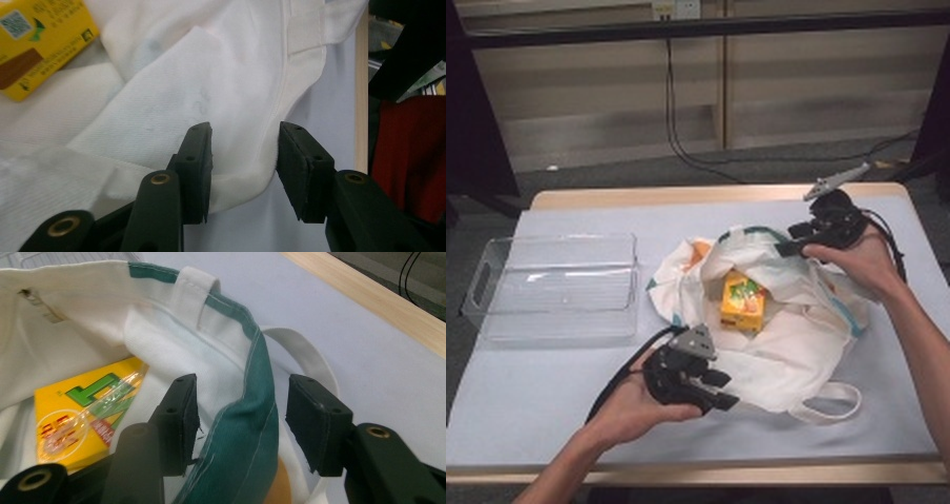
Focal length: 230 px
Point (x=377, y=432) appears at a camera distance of 6.5cm.
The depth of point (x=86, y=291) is 16.6cm.
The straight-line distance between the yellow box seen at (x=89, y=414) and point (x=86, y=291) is 9.0cm.
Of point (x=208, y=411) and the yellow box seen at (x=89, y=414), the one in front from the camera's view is point (x=208, y=411).
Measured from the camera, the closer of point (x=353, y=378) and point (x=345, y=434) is point (x=345, y=434).
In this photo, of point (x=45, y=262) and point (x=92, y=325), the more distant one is point (x=45, y=262).
